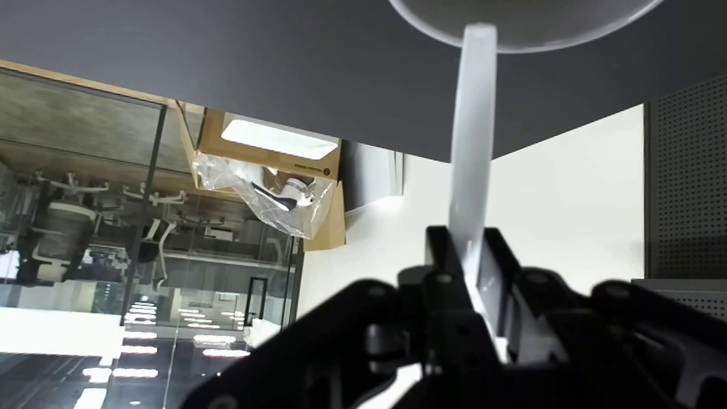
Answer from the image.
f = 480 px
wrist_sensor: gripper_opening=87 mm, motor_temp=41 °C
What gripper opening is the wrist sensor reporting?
The gripper opening is reported as 87 mm.

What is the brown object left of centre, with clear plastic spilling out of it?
An open cardboard box

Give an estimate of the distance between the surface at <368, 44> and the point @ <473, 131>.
The distance is about 0.30 metres.

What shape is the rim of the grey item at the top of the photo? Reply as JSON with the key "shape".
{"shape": "round"}

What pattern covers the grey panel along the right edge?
A grid of small holes

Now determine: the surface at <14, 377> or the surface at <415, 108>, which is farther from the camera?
The surface at <14, 377> sits farther back.

